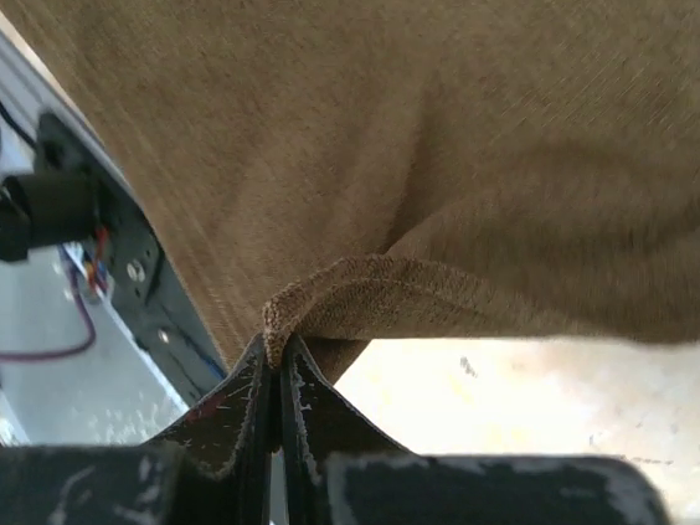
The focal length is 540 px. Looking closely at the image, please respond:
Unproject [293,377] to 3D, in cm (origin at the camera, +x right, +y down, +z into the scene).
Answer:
(-1.1, 2.3, 10.5)

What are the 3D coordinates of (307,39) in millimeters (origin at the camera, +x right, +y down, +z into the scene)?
(-20, -103, 247)

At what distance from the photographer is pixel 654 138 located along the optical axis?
7.42 inches

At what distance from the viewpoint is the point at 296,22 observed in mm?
249

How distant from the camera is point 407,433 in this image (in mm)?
286

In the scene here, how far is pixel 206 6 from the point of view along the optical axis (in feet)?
0.844

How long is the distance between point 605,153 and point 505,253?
0.048 metres

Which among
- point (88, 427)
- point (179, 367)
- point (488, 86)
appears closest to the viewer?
point (488, 86)

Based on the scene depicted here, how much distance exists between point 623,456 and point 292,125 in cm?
19.3

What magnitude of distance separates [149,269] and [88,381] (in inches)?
7.66

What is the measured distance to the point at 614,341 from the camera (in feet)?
0.705

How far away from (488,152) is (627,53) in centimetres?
5.4

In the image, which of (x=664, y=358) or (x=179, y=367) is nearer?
(x=664, y=358)

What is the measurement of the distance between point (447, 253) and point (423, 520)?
17.4 centimetres

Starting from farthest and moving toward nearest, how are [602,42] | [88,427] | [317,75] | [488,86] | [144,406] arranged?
[88,427], [144,406], [317,75], [488,86], [602,42]

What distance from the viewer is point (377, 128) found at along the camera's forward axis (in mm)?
233

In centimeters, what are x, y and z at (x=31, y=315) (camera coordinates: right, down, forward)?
(-36.2, 6.1, 57.3)

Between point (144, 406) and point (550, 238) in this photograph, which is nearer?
point (550, 238)

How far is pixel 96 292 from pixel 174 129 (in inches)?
10.69

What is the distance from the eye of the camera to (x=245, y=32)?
0.253 meters

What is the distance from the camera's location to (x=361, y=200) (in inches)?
8.92

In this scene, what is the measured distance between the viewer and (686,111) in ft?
0.600

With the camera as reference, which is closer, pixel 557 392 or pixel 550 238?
pixel 550 238
